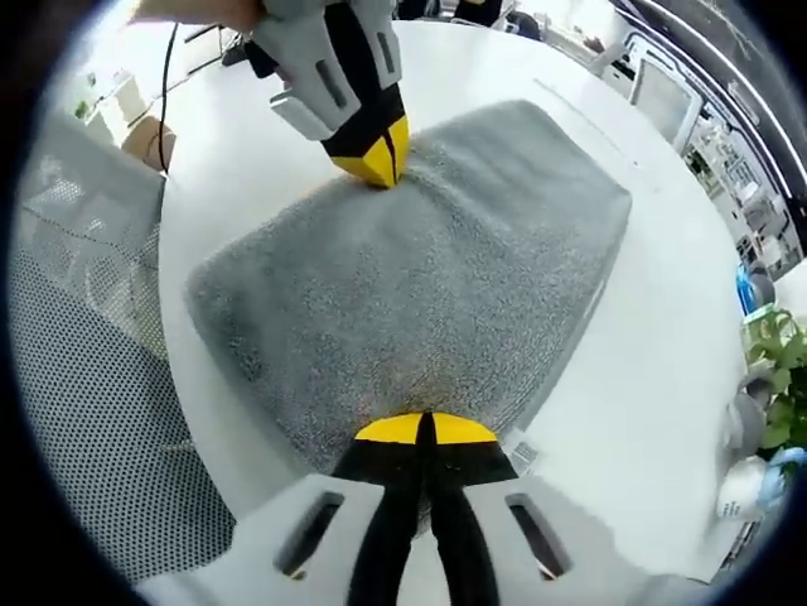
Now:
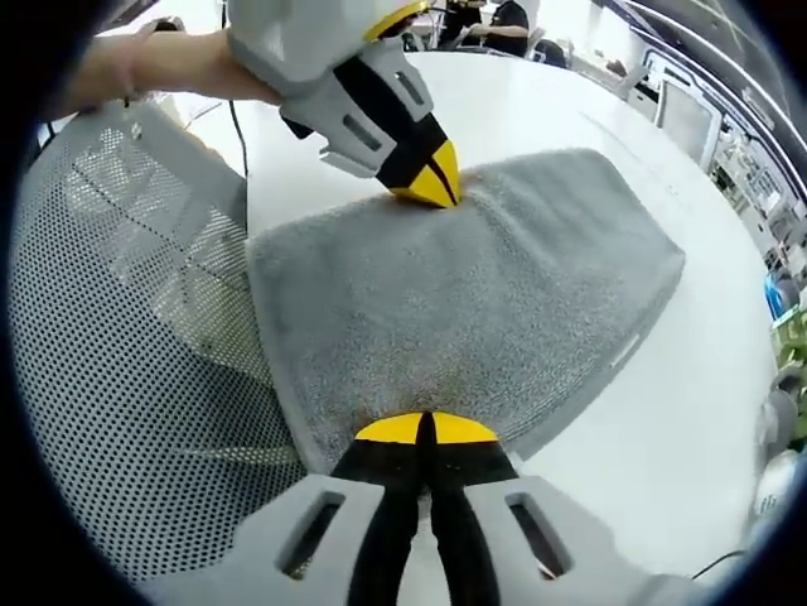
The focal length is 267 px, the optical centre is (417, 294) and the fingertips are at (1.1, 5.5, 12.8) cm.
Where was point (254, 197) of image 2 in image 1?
[170, 222]
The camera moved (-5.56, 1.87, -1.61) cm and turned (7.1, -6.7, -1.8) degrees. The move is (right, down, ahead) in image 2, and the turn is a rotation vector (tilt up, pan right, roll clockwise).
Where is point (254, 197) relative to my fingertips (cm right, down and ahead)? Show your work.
In image 1: (170, 222)
Lens distortion: too large to triangulate
Estimated depth ≈ 19.9 cm
Right of the camera ≈ -14.9 cm
Down from the camera ≈ -8.8 cm
From the fingertips = (right, down, depth) - fingertips = (-14.9, -8.8, 19.9) - (1.1, 5.5, 12.8) = (-16.0, -14.3, 7.1) cm
Between the fingers? no
